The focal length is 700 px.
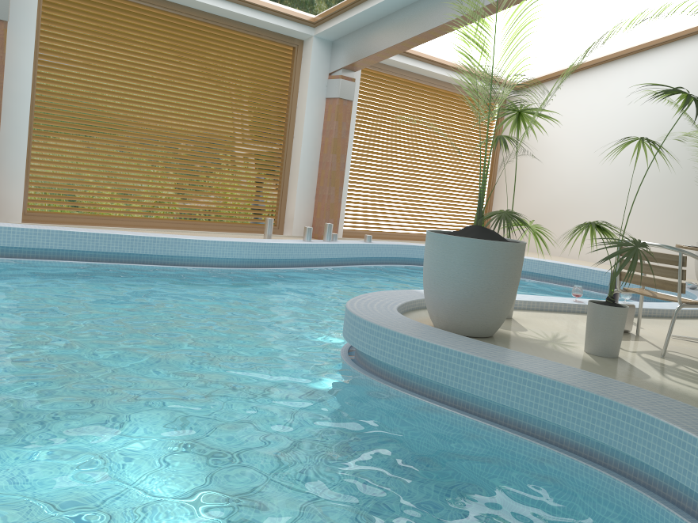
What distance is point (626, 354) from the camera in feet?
15.0

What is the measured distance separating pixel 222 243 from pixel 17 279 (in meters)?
2.56

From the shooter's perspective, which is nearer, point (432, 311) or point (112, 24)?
point (432, 311)

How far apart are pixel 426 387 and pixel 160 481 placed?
1.84 metres

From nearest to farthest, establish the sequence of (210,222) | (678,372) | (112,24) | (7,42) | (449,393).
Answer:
(449,393) → (678,372) → (7,42) → (112,24) → (210,222)

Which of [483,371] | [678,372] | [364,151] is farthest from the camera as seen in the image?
[364,151]

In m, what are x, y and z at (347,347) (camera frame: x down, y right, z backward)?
(0.61, -0.01, -4.95)

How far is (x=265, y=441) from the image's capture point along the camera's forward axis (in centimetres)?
305

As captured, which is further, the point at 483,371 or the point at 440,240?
the point at 440,240

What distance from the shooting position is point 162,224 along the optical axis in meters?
9.58

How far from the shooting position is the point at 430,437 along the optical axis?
11.0ft

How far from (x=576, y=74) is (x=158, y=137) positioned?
26.2ft

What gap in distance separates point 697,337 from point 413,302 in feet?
7.65

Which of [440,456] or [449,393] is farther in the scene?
[449,393]

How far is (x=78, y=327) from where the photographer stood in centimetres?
470

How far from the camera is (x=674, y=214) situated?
1183 centimetres

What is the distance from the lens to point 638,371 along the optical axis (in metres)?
4.09

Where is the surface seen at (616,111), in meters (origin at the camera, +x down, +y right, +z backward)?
(-2.70, 4.83, -12.59)

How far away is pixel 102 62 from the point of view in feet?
29.3

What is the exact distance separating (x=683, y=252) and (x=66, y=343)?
3952mm

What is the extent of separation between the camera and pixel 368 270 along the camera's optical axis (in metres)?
9.85

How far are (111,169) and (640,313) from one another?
682cm

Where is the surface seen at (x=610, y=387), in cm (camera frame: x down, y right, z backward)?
(59, 123, -331)
